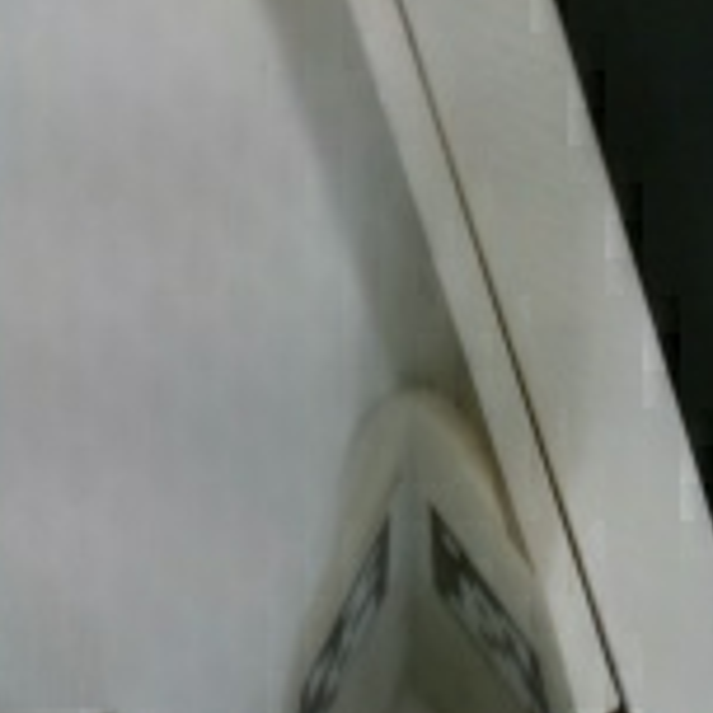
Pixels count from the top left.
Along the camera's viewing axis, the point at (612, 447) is 12 cm out.
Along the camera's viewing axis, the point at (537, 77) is 12 cm out.
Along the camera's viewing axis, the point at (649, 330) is 12 cm out.
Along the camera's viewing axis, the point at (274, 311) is 15 cm out.
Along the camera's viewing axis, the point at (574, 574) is 13 cm out.
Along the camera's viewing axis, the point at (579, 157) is 12 cm out.
